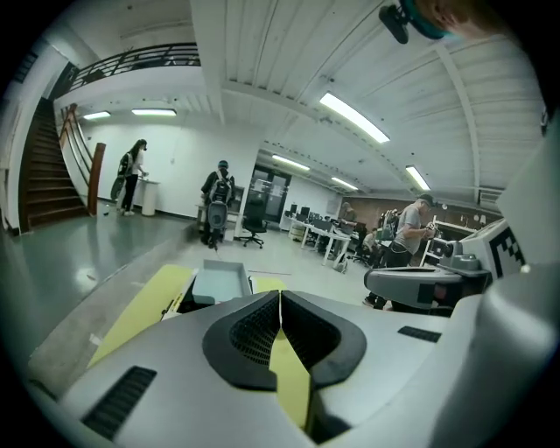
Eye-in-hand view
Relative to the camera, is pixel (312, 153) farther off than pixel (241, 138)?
Yep
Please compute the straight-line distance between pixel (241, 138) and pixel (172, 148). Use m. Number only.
1.71
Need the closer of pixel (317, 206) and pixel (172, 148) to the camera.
pixel (172, 148)
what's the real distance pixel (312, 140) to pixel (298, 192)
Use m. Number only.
2.46
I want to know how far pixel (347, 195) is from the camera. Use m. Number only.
5.31
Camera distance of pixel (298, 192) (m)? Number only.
5.23
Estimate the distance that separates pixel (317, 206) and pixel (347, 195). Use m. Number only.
1.45
